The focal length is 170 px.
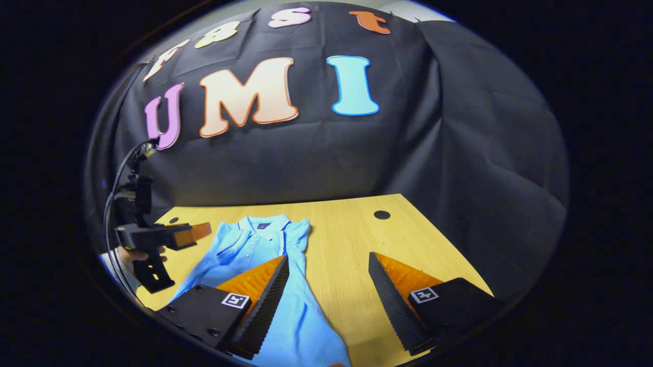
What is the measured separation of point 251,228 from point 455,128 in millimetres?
926

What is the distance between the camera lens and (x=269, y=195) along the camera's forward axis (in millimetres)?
592

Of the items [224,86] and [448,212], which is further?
[448,212]

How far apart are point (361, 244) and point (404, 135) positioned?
49.8 centimetres

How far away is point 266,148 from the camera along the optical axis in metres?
0.514

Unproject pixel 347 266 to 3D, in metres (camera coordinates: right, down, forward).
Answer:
(0.045, 0.198, 0.318)

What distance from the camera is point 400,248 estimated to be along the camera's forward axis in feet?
1.145

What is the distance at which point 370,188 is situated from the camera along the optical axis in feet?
2.121

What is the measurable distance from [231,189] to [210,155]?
17.4 centimetres

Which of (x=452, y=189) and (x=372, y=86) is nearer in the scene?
(x=372, y=86)

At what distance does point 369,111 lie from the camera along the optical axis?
510mm

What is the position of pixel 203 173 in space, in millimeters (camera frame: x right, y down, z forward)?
(-480, -64, 499)

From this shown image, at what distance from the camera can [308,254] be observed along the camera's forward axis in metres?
0.363

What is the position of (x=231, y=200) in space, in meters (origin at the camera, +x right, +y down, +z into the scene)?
(-0.384, 0.060, 0.580)

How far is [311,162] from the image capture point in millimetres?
559

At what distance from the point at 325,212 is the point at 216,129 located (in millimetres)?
514

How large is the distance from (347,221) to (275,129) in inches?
16.18

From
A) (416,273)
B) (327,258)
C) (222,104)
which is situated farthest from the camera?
(222,104)

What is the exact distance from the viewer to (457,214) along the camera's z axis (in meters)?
0.610

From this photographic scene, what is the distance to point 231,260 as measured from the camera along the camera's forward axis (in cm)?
31.9

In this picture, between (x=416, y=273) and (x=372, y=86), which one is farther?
(x=372, y=86)

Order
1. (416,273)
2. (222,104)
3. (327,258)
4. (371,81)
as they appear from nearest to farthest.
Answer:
(416,273) → (327,258) → (222,104) → (371,81)

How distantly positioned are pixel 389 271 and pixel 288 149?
1.676ft
